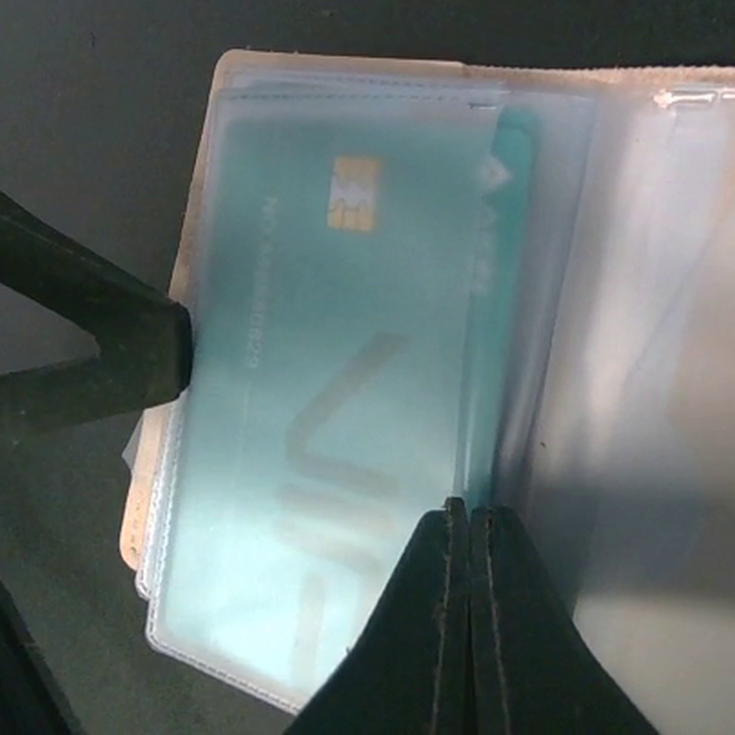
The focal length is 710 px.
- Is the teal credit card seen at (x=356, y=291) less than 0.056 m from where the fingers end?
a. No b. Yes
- b
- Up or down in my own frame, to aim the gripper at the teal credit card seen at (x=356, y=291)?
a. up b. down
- a
